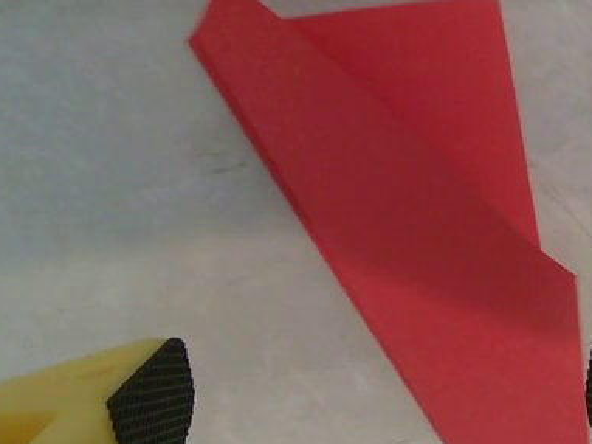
side-to-side offset of the paper plane near (x=408, y=185) from fingertips
right 6mm

depth from camera for the paper plane near (x=408, y=185)
approximately 158mm

